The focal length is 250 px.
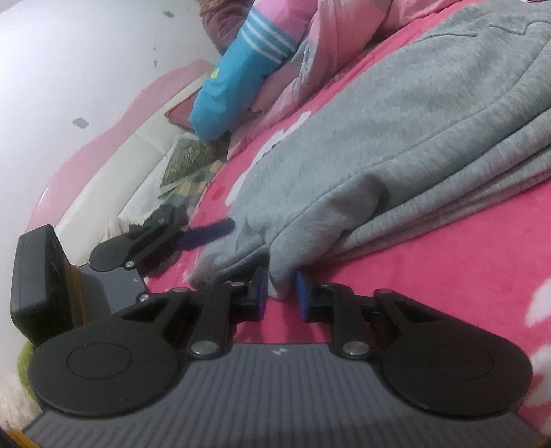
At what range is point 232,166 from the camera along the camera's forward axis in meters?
0.735

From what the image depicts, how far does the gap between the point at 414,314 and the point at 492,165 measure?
0.083 m

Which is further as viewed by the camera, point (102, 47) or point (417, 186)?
point (102, 47)

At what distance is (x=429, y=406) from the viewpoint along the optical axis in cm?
3.3

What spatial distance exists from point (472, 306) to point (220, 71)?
0.713 m

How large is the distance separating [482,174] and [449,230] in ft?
0.114

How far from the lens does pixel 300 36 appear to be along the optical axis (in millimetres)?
490

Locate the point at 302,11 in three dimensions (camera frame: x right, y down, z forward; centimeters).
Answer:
(5.1, -45.1, 45.2)

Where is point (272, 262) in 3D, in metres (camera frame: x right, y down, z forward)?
(-0.004, 0.029, 0.142)

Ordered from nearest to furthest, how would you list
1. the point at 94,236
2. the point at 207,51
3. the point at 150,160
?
1. the point at 94,236
2. the point at 150,160
3. the point at 207,51

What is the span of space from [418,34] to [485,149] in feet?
1.175

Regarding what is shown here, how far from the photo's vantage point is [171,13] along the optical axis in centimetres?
146.6

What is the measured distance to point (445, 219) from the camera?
0.381ft

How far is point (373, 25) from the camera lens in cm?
41.7

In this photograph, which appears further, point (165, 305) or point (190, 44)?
point (190, 44)

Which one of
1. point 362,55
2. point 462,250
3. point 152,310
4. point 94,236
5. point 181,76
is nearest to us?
point 152,310

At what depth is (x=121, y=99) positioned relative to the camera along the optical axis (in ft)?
3.495

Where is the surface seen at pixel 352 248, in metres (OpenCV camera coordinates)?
(0.046, 0.024, 0.158)

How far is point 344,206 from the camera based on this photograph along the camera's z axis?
0.471 ft

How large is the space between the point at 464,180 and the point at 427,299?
60mm

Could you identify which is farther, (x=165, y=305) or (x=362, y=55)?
(x=362, y=55)

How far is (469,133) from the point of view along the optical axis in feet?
0.329

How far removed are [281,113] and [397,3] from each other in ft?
1.290
